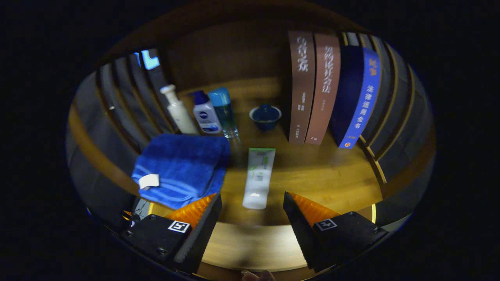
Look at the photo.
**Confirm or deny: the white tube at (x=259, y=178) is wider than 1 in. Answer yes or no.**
Yes

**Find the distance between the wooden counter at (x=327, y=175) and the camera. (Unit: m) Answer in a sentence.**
Looking through the camera, the wooden counter at (x=327, y=175) is about 0.204 m away.

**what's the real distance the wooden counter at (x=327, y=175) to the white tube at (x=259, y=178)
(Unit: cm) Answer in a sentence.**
The vector from the wooden counter at (x=327, y=175) to the white tube at (x=259, y=178) has a length of 13.1 cm.

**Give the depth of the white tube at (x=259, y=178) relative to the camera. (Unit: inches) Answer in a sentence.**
In this image, the depth of the white tube at (x=259, y=178) is roughly 8.7 in.

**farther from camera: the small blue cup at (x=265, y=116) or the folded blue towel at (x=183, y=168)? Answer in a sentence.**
Of the pair the small blue cup at (x=265, y=116) and the folded blue towel at (x=183, y=168), the one farther out is the small blue cup.

